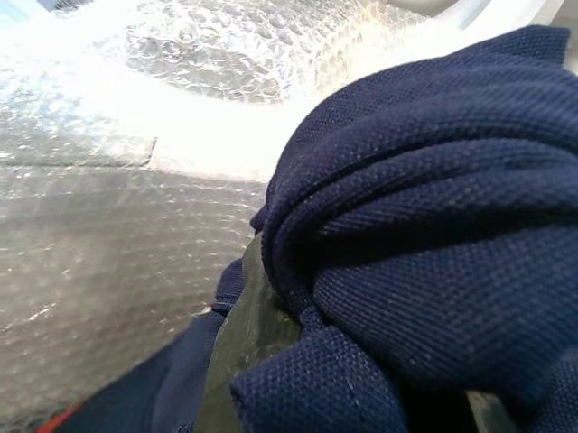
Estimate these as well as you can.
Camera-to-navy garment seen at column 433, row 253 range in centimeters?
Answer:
Approx. 5.7 cm.
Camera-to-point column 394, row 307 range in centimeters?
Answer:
Approx. 5.5 cm.
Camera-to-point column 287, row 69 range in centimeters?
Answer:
Approx. 17.2 cm.
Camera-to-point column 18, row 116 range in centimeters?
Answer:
Approx. 13.9 cm.
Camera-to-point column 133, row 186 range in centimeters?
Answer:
Approx. 17.0 cm.
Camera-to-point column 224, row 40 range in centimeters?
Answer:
Approx. 15.5 cm.
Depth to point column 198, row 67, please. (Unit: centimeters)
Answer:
Approx. 15.9 cm.
